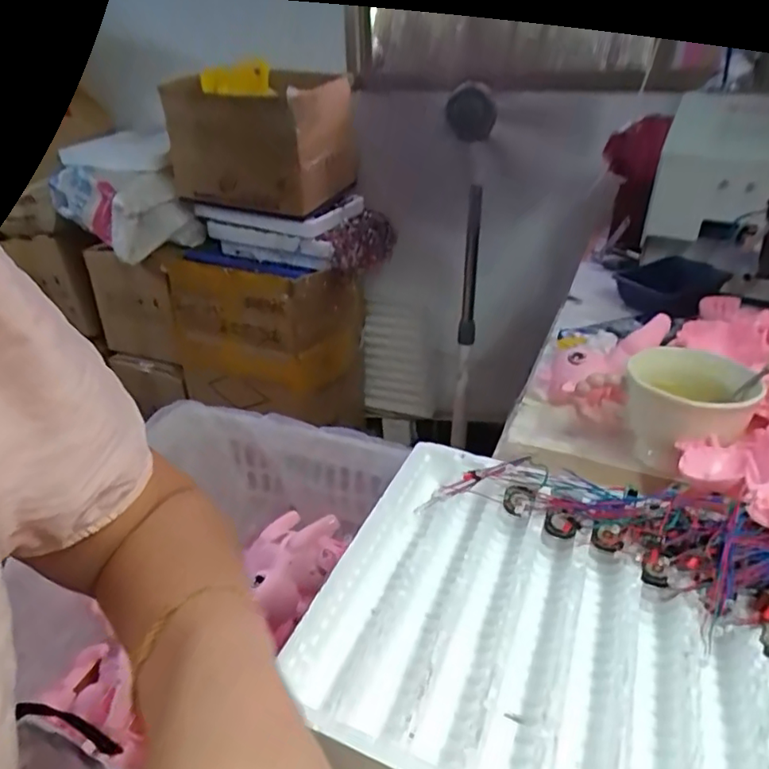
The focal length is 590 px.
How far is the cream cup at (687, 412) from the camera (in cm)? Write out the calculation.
Edge pixels: (625, 389), (766, 389)
Physical span ≈ 12.3 cm
Span in pixels = 766 - 625 = 141 px
Depth = focal length × physical span / span in pixels = 590 × 12.3 / 141 = 51.5 cm
